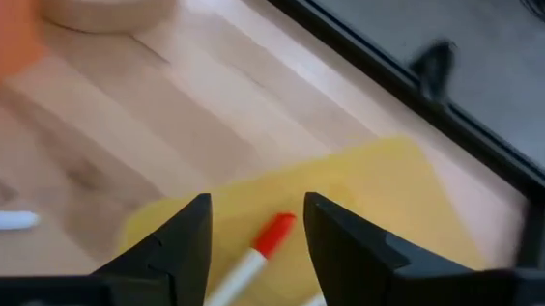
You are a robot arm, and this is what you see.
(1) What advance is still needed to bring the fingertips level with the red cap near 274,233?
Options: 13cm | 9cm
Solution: 9cm
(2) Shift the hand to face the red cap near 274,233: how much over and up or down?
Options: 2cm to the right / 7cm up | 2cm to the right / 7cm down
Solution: 2cm to the right / 7cm down
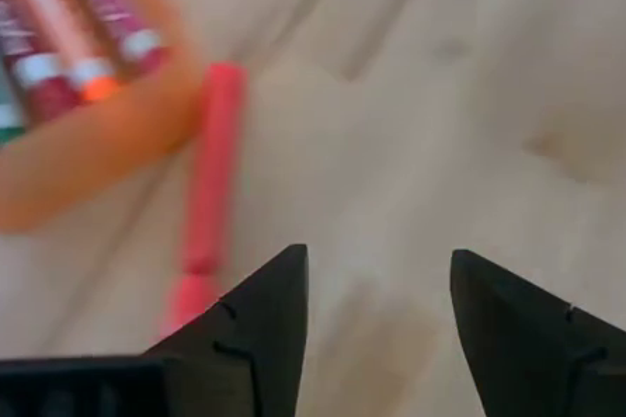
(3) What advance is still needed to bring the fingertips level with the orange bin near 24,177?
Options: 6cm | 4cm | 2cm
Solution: 6cm
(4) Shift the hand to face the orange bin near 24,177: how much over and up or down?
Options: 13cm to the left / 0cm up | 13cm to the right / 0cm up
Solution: 13cm to the left / 0cm up
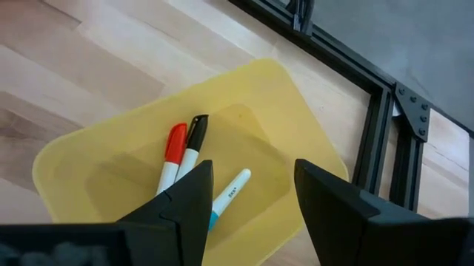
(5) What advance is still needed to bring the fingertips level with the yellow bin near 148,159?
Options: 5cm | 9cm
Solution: 9cm
